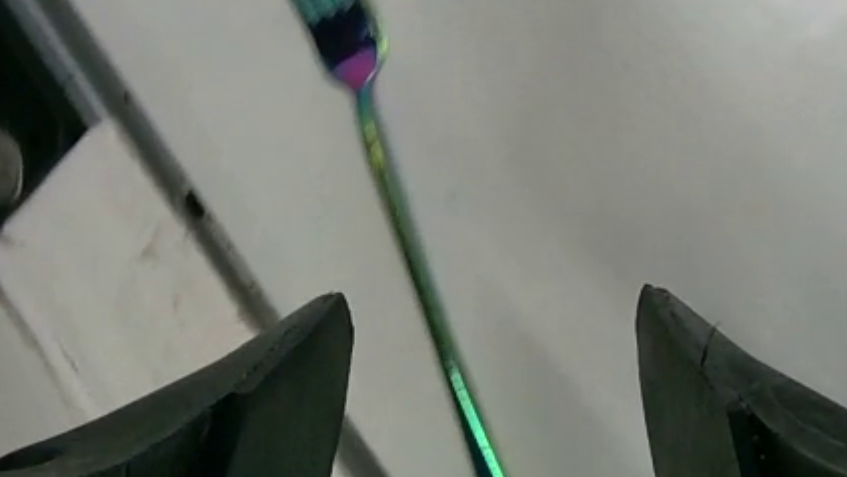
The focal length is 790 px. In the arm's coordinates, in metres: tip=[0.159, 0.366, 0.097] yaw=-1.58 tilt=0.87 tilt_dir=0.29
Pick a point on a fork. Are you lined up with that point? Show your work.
Fork: pixel (401, 231)
Where the gripper would land, going straight down: (593, 261)
Offset right in the image ≈ -0.059 m
Offset up in the image ≈ 0.007 m
Image right, in the arm's axes = (cos(yaw), sin(yaw)) = (cos(-1.58), sin(-1.58)) = (-0.009, -1.000)
Image up, in the arm's axes = (-sin(yaw), cos(yaw)) = (1.000, -0.009)
Move = offset right * image right + offset up * image up = -0.059 * (-0.009, -1.000) + 0.007 * (1.000, -0.009) = (0.008, 0.059) m
New position = tip + move = (0.159, 0.366) + (0.008, 0.059) = (0.167, 0.425) m
Distance to move = sqrt(0.008^2 + 0.059^2) = 0.060 m
Lined up (within 0.02 m)? 0.060 >= 0.02, so no
